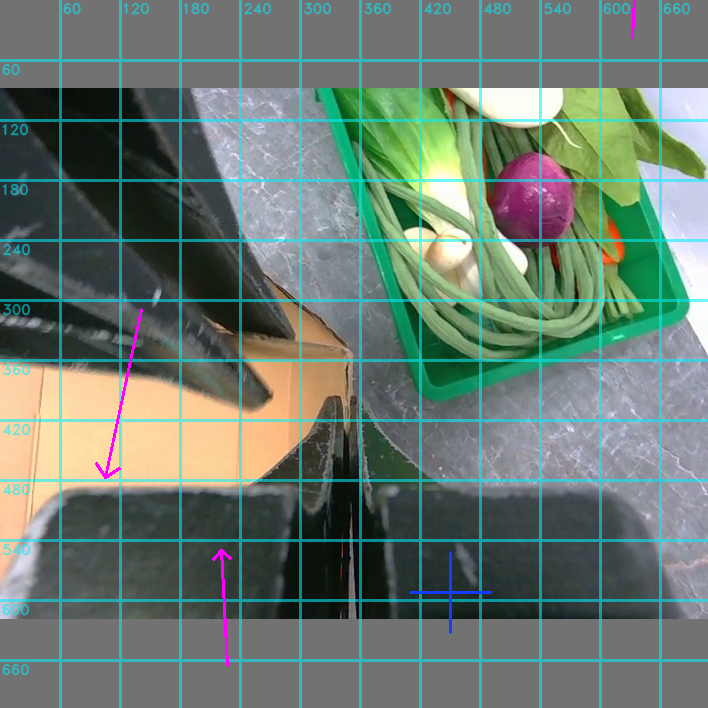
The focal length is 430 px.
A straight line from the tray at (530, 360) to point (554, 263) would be 10.8 centimeters long.
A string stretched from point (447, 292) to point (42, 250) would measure 29.3 centimeters.
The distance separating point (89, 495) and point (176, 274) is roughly 9.4 centimeters.
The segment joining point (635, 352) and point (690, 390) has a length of 6.6 centimeters.
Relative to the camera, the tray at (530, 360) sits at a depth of 35.3 centimeters.
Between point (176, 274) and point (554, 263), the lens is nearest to point (176, 274).
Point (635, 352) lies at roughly 42.2 centimeters from the camera.
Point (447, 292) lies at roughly 33.0 centimeters from the camera.
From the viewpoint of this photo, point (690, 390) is 42.1 centimeters away.
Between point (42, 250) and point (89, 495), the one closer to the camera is point (89, 495).
